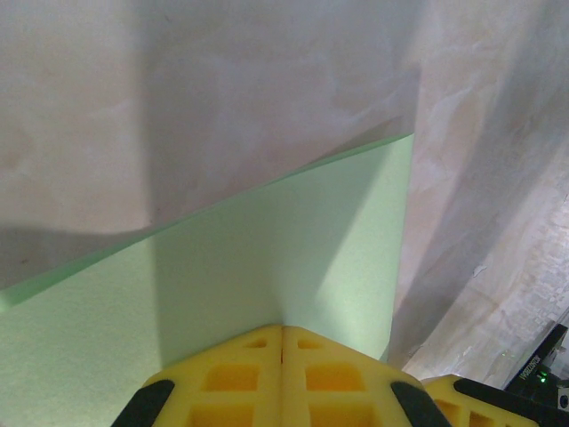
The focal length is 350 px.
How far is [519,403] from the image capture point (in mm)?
123

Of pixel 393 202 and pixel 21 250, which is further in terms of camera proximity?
pixel 393 202

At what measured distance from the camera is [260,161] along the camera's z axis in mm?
70

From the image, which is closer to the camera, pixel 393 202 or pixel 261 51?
pixel 261 51

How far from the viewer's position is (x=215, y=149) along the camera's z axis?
0.206 feet

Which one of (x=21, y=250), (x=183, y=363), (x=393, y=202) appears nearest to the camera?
(x=21, y=250)

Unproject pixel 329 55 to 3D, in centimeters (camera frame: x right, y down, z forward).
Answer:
(1.0, -3.3, 7.1)

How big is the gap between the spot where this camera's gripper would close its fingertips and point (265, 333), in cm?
1.1

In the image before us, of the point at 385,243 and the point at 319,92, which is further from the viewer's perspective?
the point at 385,243

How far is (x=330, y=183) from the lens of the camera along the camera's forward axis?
0.273ft

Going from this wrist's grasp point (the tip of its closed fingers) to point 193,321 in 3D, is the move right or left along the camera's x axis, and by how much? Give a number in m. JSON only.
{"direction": "left", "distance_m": 0.019}

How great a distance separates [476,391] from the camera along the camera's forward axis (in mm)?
130

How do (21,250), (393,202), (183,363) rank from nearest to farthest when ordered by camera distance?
(21,250), (183,363), (393,202)

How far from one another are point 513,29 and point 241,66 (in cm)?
10.3

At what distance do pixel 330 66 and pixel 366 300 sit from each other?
7.4cm

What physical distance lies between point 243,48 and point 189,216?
0.101 feet

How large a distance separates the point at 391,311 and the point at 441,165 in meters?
0.055

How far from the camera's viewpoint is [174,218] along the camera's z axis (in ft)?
0.205

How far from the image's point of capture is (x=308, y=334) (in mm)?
85

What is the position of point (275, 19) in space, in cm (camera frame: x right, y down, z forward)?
(-0.1, -3.4, 6.1)

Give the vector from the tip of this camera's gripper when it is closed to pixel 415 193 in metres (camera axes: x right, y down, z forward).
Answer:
(0.042, -0.042, 0.016)

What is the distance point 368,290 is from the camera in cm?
11.2

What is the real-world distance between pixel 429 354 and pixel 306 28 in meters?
0.166

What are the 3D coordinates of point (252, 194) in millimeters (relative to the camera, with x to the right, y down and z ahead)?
(-5, -4, 70)

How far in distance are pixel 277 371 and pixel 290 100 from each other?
0.174ft

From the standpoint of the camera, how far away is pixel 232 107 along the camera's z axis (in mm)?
62

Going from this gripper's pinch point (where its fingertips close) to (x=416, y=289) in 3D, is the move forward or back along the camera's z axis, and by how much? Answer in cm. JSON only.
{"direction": "forward", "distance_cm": 4.3}
